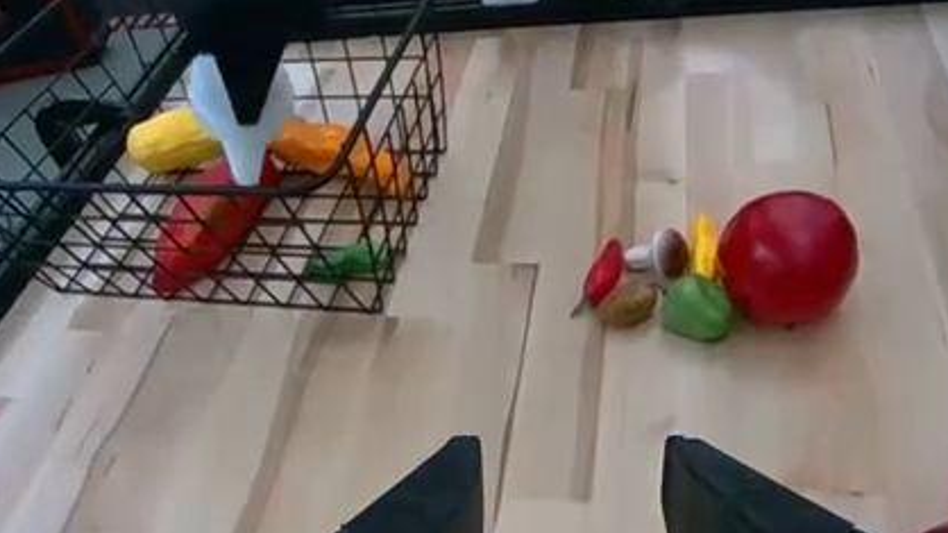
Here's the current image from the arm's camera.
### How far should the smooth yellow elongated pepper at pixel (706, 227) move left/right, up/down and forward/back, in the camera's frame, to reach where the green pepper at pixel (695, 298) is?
18 mm left, then 44 mm down, then 46 mm back

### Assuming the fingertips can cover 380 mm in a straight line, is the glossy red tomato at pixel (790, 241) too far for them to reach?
no

